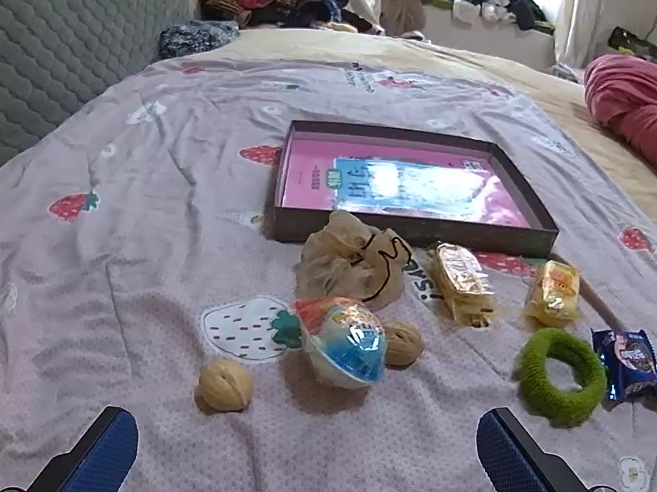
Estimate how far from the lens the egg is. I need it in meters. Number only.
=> 0.236
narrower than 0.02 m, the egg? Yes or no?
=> no
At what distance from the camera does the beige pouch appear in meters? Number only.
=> 0.319
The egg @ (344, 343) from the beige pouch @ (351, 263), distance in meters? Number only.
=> 0.098
